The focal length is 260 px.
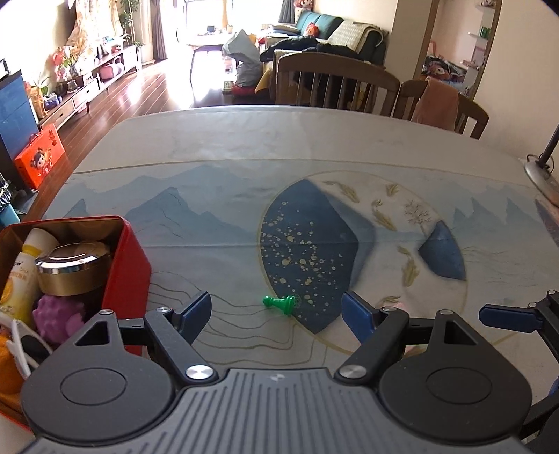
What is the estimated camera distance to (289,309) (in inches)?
8.03

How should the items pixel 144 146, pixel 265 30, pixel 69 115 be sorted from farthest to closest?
pixel 265 30
pixel 69 115
pixel 144 146

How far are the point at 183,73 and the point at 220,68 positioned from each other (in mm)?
563

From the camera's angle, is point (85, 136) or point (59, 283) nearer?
point (59, 283)

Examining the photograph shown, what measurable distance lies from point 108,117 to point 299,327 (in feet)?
9.121

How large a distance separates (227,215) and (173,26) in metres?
4.791

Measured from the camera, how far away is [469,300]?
8.76 inches

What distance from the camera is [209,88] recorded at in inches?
97.31

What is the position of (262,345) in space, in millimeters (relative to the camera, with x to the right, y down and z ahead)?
(-11, 88, 192)

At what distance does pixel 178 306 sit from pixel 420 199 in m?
0.321

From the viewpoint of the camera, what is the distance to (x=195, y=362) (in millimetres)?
63

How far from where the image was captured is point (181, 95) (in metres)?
2.338

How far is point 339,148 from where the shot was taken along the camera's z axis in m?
0.379

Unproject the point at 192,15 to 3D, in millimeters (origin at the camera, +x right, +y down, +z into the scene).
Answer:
(-1404, -3646, 3060)

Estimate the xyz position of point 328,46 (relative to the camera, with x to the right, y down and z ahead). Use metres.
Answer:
(0.345, -1.242, 1.394)

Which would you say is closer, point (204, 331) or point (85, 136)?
point (204, 331)

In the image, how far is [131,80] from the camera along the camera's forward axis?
9.123ft

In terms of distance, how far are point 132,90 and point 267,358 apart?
346.8cm

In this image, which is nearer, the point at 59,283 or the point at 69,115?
the point at 59,283

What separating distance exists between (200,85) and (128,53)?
61.97 inches

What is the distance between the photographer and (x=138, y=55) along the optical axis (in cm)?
292.7

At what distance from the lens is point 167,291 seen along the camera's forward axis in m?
0.215

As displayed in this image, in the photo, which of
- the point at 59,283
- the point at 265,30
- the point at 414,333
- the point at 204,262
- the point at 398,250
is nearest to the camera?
the point at 414,333
